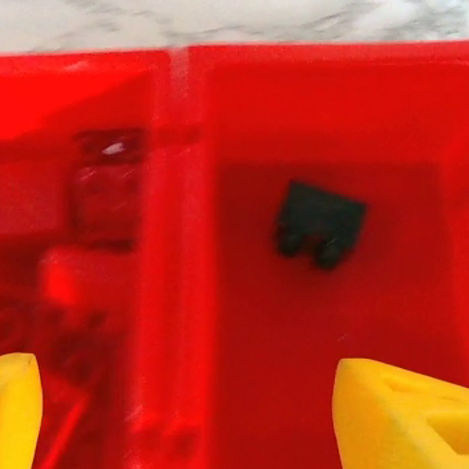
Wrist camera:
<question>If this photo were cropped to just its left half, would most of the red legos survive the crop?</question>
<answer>yes</answer>
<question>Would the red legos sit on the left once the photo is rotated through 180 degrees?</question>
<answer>no</answer>
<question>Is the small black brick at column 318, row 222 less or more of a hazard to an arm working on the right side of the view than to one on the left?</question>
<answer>more</answer>
